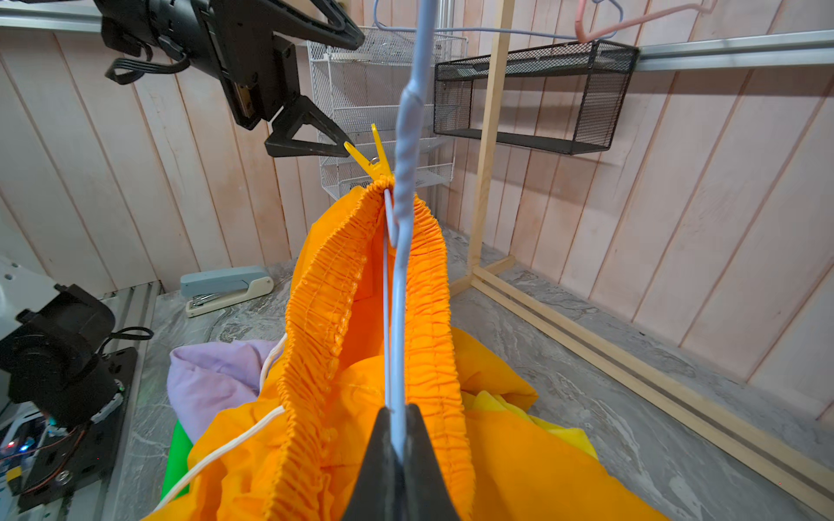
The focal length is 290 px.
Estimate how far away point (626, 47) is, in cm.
39.3
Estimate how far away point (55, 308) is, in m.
0.298
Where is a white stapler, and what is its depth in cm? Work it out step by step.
Pixel: (218, 288)
Endpoints: (222, 269), (231, 304)
Size in the image = sqrt((231 - 222)^2 + (304 - 269)^2) = 36 px
True size: about 6.5 cm
Distance = focal length * true size / size in the image = 290 * 6.5 / 36 = 52.4 cm
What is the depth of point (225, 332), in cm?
49.4
